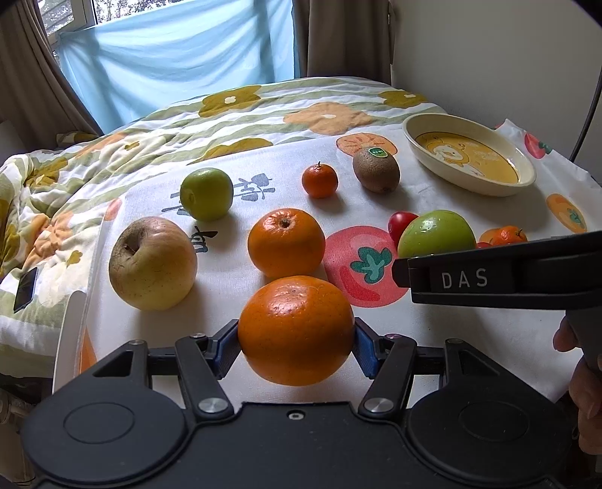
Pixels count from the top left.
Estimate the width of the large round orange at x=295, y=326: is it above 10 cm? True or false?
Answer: False
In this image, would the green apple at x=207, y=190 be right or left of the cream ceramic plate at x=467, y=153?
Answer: left
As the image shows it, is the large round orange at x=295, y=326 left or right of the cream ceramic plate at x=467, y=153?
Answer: left
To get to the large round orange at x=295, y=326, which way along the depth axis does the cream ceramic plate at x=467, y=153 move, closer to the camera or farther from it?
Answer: closer
